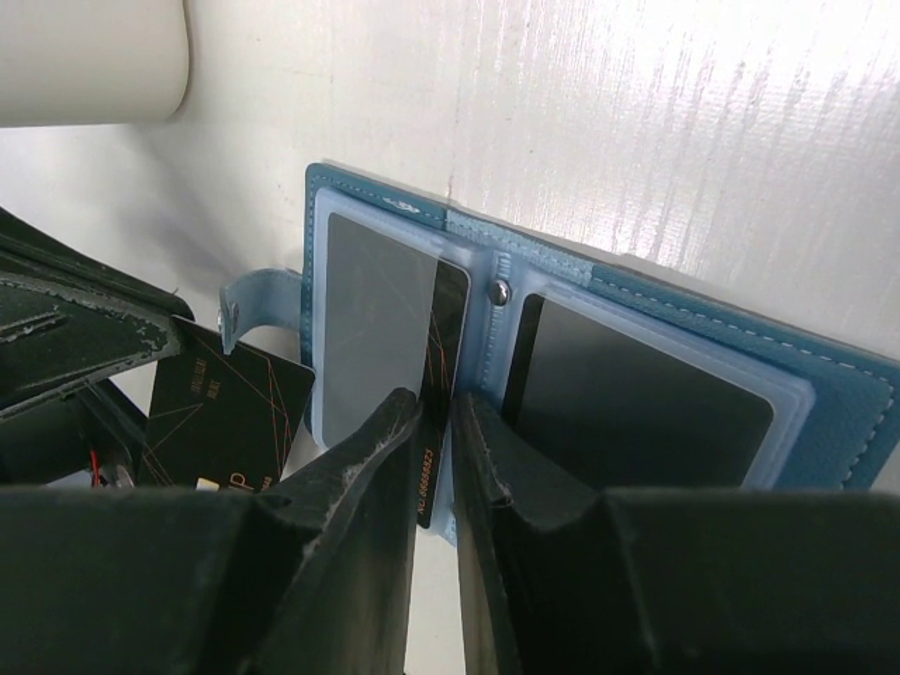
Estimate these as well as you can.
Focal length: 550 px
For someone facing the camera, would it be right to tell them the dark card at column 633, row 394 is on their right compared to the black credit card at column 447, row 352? no
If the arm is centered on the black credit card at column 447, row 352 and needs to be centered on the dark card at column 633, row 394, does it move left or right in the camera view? right
